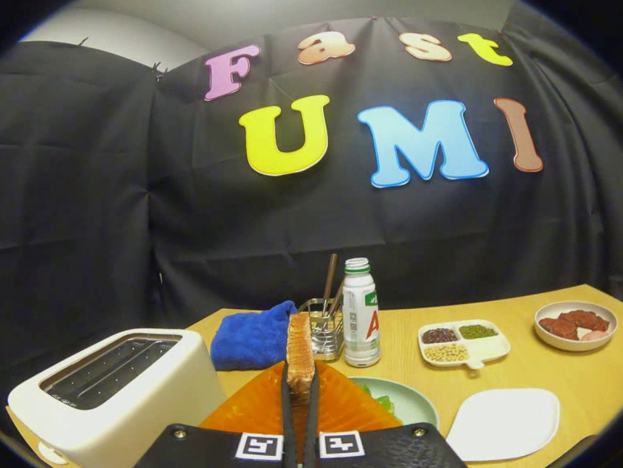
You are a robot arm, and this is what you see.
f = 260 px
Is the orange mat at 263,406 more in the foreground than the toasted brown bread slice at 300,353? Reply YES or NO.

YES

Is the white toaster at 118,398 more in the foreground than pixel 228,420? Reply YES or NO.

NO

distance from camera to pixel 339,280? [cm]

76.4 centimetres

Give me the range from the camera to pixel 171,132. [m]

0.896 metres

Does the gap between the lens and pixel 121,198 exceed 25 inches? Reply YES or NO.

YES

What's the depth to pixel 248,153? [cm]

82.4 centimetres

